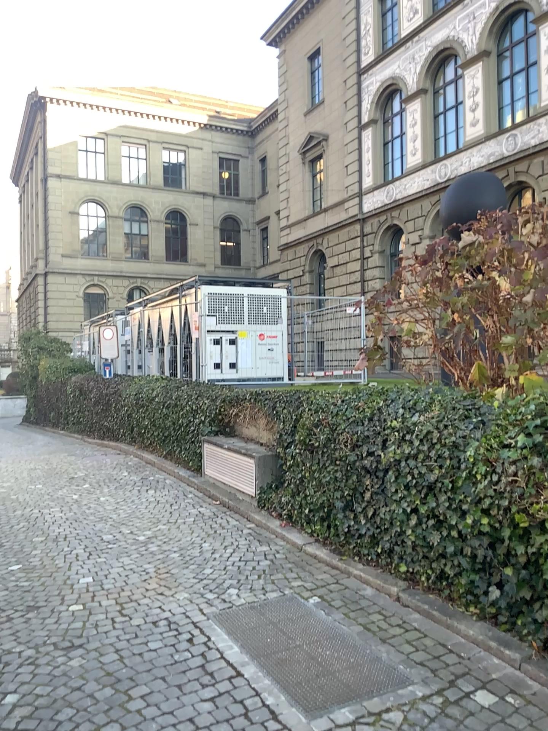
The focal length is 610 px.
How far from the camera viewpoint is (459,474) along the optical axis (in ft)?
12.3

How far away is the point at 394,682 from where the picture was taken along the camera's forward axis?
3037 millimetres

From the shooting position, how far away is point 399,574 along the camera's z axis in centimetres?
427

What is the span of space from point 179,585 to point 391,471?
68.5 inches

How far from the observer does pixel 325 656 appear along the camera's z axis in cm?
330

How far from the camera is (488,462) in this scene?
11.7 ft

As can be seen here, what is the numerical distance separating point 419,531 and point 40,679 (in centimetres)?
244

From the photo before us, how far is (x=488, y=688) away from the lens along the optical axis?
9.71ft

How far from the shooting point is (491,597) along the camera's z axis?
11.6 feet

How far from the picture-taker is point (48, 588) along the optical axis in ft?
14.3

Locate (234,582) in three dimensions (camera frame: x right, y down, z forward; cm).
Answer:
(-28, 163, 440)

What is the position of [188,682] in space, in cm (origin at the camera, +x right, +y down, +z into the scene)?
(-43, 167, 311)

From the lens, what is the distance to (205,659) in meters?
3.33

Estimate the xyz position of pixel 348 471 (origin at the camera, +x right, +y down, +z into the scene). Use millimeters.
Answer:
(614, 926, 4934)
